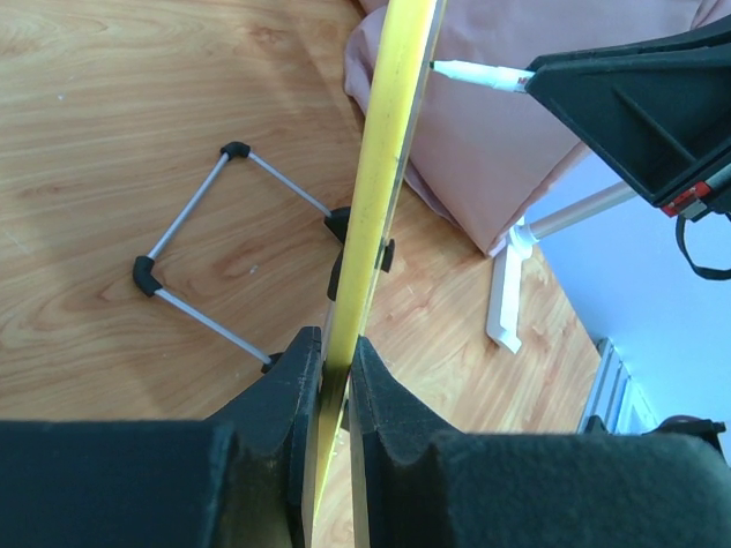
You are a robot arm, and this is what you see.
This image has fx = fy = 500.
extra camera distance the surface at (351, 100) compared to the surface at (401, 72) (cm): 46.5
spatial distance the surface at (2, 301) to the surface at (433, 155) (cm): 39.6
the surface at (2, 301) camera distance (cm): 23.2
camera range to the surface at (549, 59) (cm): 23.4
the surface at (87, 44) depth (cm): 32.4
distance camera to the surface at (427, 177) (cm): 53.9
